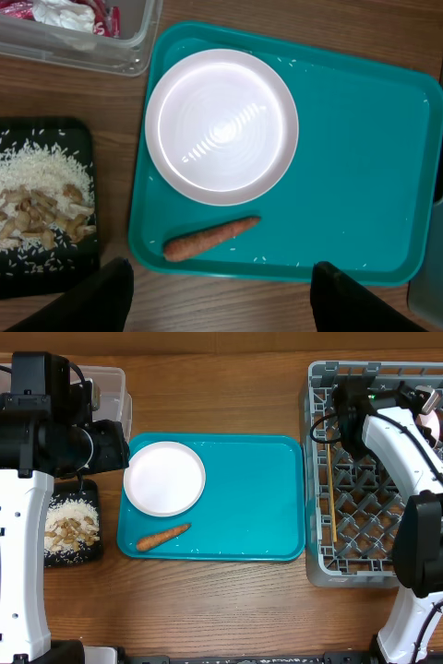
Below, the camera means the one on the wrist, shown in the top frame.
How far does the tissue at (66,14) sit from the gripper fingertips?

12.6 inches

